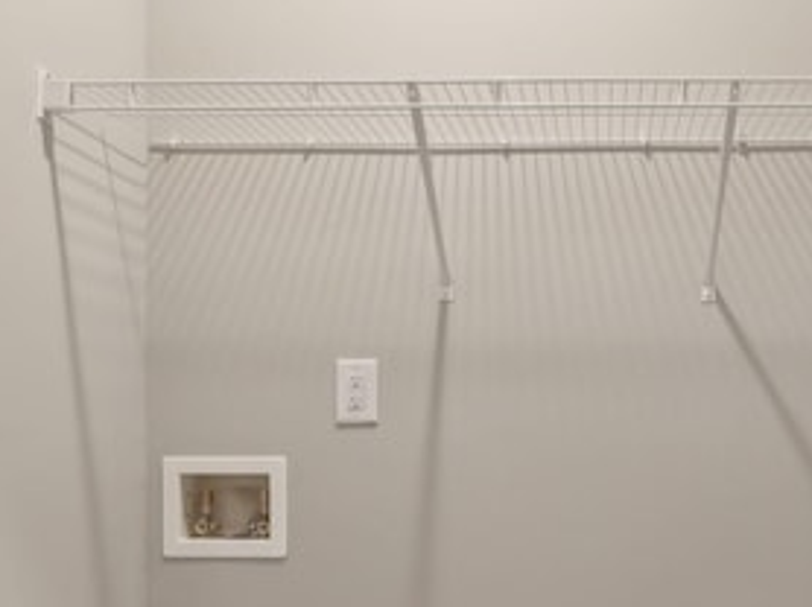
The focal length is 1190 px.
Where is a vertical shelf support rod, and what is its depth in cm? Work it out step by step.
Location: (722, 191)
Opposite edges: (705, 302), (737, 83)
Size in pixels = sqrt((737 - 705)^2 + (302 - 83)^2) = 221 px
True size: about 32.0 cm
Depth = focal length * true size / size in pixels = 1190 * 32.0 / 221 = 172.3 cm
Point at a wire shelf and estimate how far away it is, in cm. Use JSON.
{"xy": [614, 121], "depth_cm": 188.0}
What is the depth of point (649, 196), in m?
1.880
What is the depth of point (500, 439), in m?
1.896
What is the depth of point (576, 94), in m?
1.880
